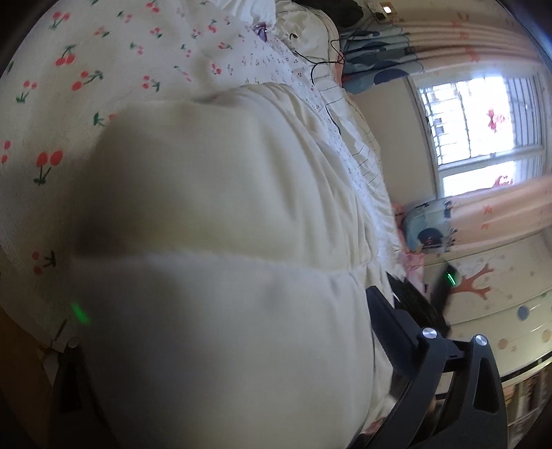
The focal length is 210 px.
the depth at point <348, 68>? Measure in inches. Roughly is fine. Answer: It's roughly 30 in from the lens.
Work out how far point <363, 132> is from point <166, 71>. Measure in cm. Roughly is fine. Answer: Around 101 cm, point to point.
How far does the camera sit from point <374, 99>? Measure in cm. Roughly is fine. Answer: Somewhere near 91 cm.
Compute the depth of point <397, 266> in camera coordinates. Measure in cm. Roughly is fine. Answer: It's roughly 104 cm from the lens.
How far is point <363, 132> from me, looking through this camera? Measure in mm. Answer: It's about 893 mm away.
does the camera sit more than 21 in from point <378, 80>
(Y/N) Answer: Y
